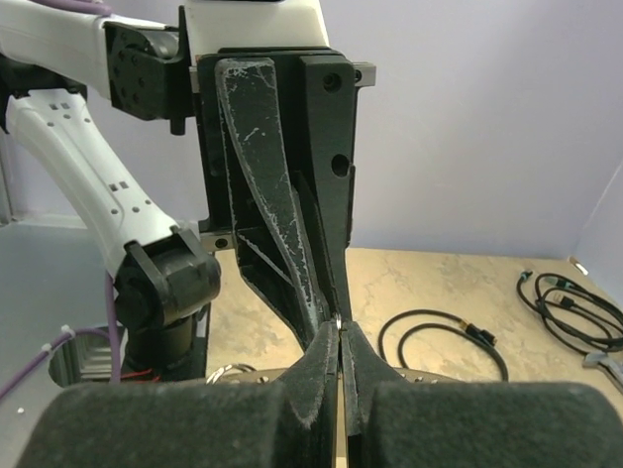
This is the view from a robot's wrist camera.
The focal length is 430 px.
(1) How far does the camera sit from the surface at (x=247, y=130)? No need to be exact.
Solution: 0.17 meters.
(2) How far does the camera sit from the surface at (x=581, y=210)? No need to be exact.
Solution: 0.83 meters.
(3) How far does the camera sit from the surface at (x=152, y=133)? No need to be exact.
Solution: 0.65 meters.
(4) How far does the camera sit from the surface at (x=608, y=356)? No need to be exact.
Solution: 0.57 meters.
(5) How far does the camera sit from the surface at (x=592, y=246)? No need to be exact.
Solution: 0.83 meters.
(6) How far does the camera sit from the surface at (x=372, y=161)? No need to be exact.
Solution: 0.71 meters.
